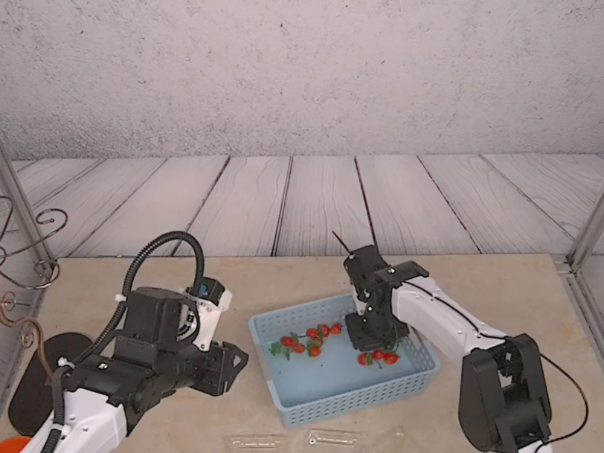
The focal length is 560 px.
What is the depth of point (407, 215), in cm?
119.4
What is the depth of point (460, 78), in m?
0.965
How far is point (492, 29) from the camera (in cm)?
90.2
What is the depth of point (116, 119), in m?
1.022
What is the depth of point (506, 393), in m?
0.680
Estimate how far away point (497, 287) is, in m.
1.197
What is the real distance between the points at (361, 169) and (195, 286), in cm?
54.4
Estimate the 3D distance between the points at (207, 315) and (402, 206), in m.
0.598
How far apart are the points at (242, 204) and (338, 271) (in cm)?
25.2
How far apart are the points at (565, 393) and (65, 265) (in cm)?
105.2
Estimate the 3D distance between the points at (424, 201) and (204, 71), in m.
0.510
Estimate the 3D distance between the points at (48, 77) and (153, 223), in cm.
34.5
